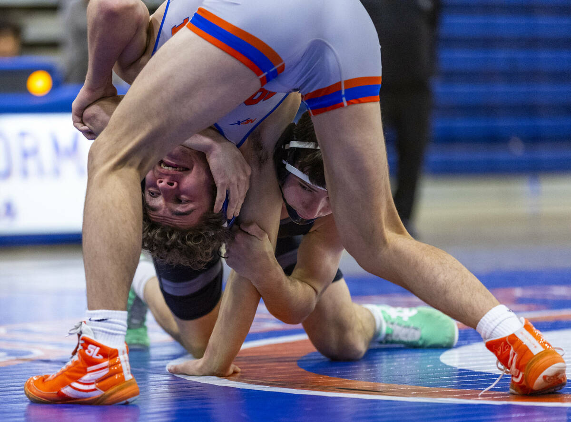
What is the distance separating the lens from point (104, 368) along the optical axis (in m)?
3.08

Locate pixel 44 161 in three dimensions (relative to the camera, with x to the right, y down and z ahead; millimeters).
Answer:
(-1724, -354, 10758)

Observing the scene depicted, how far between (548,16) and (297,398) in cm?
1713

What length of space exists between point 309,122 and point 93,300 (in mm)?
1465

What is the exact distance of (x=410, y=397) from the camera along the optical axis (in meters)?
3.41

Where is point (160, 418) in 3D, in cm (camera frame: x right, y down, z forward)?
(-25, 42, 304)

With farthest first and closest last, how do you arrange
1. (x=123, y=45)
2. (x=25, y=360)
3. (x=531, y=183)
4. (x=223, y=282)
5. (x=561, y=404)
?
(x=531, y=183), (x=223, y=282), (x=25, y=360), (x=123, y=45), (x=561, y=404)

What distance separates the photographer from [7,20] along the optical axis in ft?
50.4

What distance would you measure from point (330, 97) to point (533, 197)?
15.9 metres

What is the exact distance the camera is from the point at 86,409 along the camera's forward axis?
123 inches

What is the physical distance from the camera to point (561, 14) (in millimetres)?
20109

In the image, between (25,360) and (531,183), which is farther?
(531,183)

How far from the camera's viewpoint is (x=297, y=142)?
4320mm

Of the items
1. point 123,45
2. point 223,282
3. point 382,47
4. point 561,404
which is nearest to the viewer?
point 561,404

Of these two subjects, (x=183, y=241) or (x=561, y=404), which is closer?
(x=561, y=404)

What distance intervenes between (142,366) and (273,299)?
1.73 feet

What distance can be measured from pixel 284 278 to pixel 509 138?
1553 centimetres

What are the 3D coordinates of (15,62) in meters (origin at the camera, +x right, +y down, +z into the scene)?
(-2.03, -1.12, 11.33)

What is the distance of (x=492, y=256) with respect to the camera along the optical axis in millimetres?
9984

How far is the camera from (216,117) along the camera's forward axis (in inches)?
131

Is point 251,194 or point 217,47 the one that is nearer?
point 217,47

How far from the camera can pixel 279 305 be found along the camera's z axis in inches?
170

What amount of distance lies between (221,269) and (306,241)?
0.76 meters
